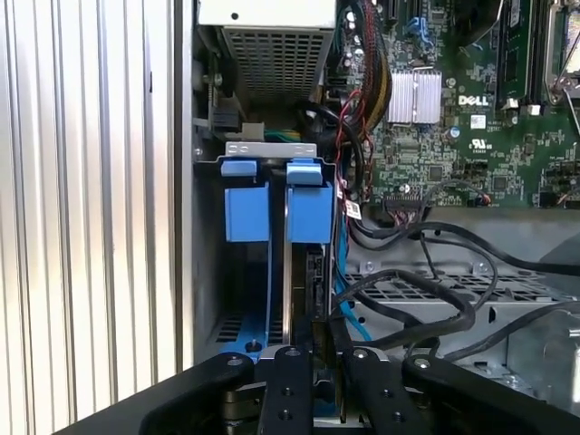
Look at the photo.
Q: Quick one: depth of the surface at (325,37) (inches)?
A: Around 7 inches
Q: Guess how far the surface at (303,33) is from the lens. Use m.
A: Around 0.16 metres
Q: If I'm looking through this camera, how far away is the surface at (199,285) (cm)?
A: Around 19 centimetres
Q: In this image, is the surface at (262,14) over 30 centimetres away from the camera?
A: No
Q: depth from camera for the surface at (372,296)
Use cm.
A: Around 25 centimetres
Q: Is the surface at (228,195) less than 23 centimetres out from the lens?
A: Yes
